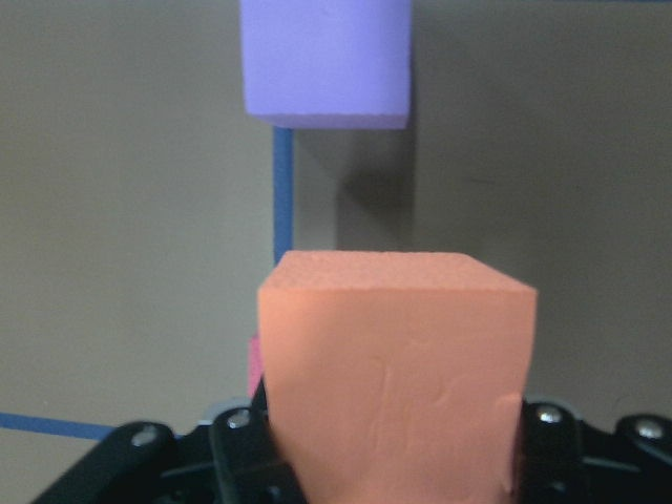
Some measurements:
estimated depth of the point at [335, 106] - 17.8 centimeters
viewer distance to the point at [565, 160] - 22.0 centimeters
direct distance the point at [335, 106]–the point at [565, 160] - 11.1 centimeters
viewer distance to the point at [211, 348] - 25.3 centimeters
